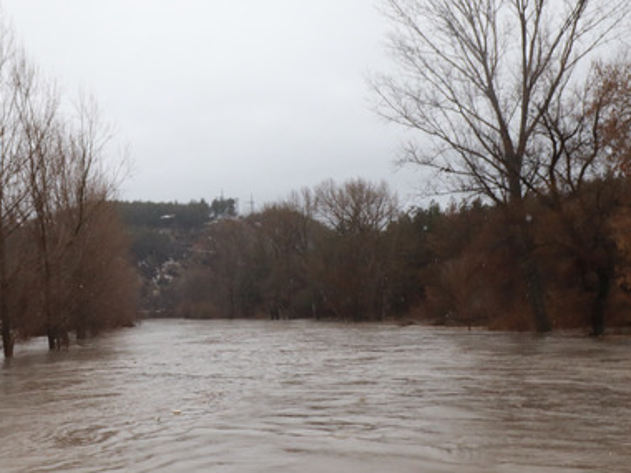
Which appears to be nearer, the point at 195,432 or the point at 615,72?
the point at 195,432

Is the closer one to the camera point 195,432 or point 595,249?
point 195,432

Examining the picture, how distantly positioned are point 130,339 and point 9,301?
14.8 metres

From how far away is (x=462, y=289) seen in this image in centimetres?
3578

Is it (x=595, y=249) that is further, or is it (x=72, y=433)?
(x=595, y=249)

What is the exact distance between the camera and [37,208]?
2308 centimetres

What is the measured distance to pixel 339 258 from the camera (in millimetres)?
63068

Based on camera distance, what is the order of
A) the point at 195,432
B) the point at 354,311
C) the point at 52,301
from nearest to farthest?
the point at 195,432
the point at 52,301
the point at 354,311

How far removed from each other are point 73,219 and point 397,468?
75.4ft

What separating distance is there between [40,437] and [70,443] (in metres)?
0.66

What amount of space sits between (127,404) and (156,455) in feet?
13.6

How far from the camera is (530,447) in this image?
23.4 feet

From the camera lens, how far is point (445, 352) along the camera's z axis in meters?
20.7

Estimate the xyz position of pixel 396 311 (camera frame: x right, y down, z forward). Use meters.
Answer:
(5.59, 5.33, 57.63)

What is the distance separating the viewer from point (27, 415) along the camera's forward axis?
33.1ft

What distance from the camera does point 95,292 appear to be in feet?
105

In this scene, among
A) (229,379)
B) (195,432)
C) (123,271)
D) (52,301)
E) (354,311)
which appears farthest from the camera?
(354,311)

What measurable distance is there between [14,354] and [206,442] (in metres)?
17.6

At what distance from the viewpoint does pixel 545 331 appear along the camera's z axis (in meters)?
28.1

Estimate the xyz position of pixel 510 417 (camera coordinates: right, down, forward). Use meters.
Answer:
(2.14, 2.00, 9.00)

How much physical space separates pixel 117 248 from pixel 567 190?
71.5 feet

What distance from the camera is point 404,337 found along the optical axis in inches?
1215

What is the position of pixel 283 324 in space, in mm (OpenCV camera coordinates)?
(-2367, 6329, 57829)
